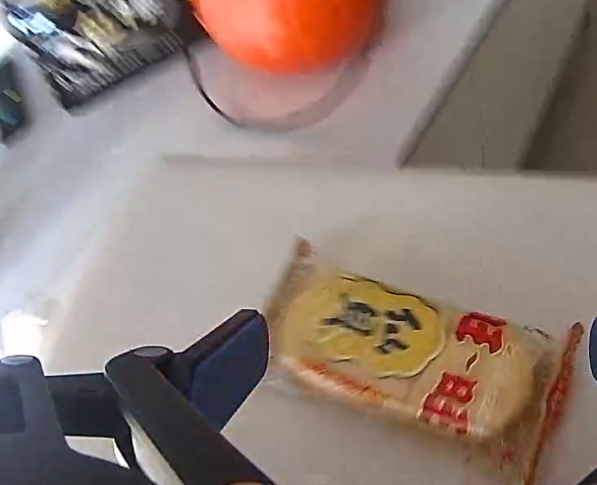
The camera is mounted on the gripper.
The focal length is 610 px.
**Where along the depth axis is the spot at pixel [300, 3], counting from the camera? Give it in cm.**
38.7 centimetres.

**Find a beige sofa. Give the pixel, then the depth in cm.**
Not in this picture.

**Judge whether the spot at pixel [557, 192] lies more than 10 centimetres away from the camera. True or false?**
True.

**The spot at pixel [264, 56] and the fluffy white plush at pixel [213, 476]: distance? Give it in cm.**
No fluffy white plush in view.

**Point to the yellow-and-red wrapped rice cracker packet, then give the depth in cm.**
[419, 363], 16.8 centimetres

